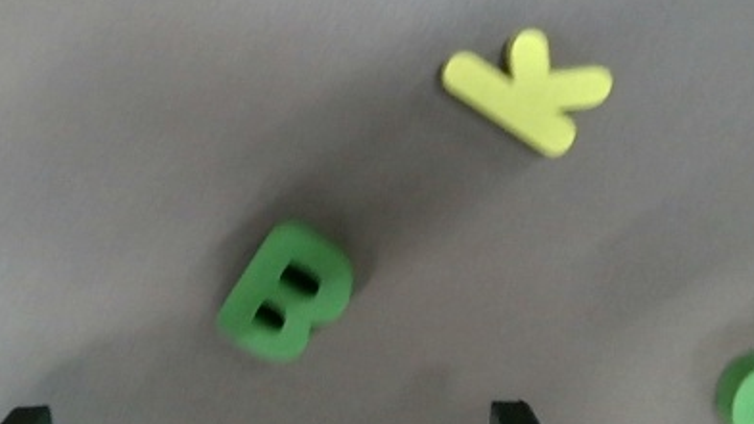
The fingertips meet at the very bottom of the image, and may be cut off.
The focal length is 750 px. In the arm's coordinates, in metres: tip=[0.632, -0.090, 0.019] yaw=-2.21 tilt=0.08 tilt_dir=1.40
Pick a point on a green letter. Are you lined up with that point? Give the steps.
Green letter: at (294, 286)
Spot straight below the gripper: (284, 368)
Offset right in the picture ≈ 0.004 m
Offset up in the picture ≈ 0.024 m
Picture right, in the arm's axes = (cos(yaw), sin(yaw)) = (cos(-2.21), sin(-2.21)) = (-0.597, -0.803)
Picture up, in the arm's axes = (-sin(yaw), cos(yaw)) = (0.803, -0.597)
Move = offset right × picture right + offset up × picture up = 0.004 × (-0.597, -0.803) + 0.024 × (0.803, -0.597) = (0.017, -0.018) m
Target = tip + move = (0.632, -0.090) + (0.017, -0.018) = (0.649, -0.108) m
Length of the move = √(0.017² + (-0.018)²) = 0.025 m
Lined up (within 0.02 m)? 0.025 ≥ 0.02, so no
